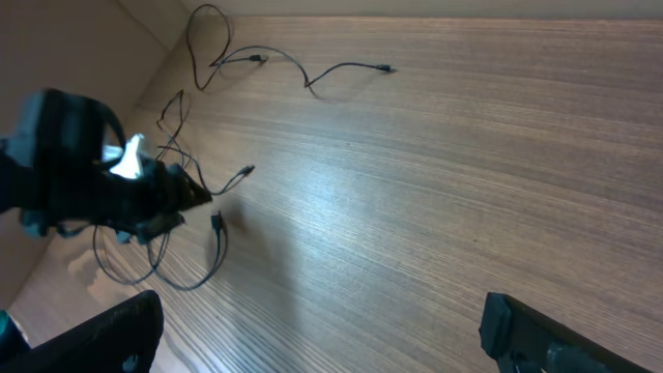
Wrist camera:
Q: please estimate depth for point <432, 350>
Options: 0.352 m | 1.572 m | 0.167 m | 0.744 m
A: 0.352 m
Q: So which is further, point <368, 165> or point <585, 355>?
Options: point <368, 165> | point <585, 355>
A: point <368, 165>
Q: What's the distance between point <368, 165> and point <585, 355>?
Options: 0.415 m | 0.189 m
A: 0.415 m
Q: What distance is point <178, 28> from the camera at?
Options: 0.827 m | 0.425 m
A: 0.827 m
Q: In this picture, how far from the camera is point <122, 23>?
Options: 0.732 m | 1.858 m | 0.459 m | 1.166 m
A: 0.732 m
Q: Please determine how far apart point <122, 23> and point <432, 350> are.
Options: 1.452 m | 0.861 m
A: 0.861 m
Q: Tell me how far it is between point <178, 28> and point <321, 107>.
Options: 1.704 m | 0.524 m | 0.945 m | 3.073 m
A: 0.524 m
Q: Give the depth of point <326, 123> relative to the camera.
Options: 0.145 m | 0.277 m | 0.076 m | 0.531 m
A: 0.531 m
